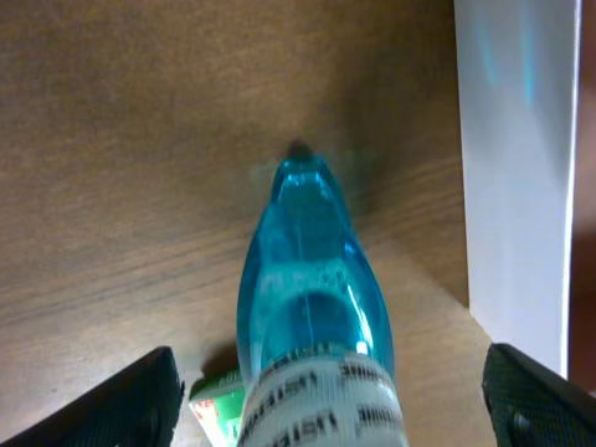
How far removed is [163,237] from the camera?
22.7 centimetres

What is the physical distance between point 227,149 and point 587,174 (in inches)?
7.79

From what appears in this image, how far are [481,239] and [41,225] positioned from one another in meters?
0.230

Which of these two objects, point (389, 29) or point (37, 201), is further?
point (37, 201)

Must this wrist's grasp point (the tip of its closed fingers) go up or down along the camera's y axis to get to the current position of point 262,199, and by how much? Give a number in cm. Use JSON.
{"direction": "up", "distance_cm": 4.7}

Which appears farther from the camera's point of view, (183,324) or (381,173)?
(183,324)

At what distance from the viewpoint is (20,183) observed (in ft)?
0.722

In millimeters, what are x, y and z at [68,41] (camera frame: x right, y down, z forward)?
(-107, -86, 200)

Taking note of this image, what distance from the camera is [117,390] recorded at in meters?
0.074

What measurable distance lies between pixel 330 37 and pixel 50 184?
16.2 cm

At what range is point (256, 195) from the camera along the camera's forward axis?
219 mm

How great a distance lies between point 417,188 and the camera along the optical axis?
21.5 centimetres

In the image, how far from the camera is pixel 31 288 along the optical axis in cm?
23.7

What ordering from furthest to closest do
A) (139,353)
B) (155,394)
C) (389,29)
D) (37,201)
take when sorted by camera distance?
(139,353), (37,201), (389,29), (155,394)

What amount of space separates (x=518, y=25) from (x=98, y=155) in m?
0.198

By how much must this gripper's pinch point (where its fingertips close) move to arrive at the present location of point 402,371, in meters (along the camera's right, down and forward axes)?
(0.058, 0.060, 0.154)

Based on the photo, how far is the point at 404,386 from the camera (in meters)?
0.252

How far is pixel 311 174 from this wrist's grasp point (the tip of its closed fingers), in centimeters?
11.8

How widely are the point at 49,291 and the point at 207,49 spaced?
0.522 ft

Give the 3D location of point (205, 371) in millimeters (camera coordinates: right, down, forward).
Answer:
(-55, 90, 250)

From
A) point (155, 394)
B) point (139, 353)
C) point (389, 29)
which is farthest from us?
point (139, 353)

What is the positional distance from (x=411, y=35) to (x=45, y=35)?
17.4 centimetres

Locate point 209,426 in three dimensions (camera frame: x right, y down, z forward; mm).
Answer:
(-49, 114, 230)

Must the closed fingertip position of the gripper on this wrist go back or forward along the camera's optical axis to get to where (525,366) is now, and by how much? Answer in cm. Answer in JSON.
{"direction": "back", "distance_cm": 2.0}

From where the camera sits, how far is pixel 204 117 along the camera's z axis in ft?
0.683

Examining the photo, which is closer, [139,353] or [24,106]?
[24,106]

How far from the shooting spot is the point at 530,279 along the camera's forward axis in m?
0.146
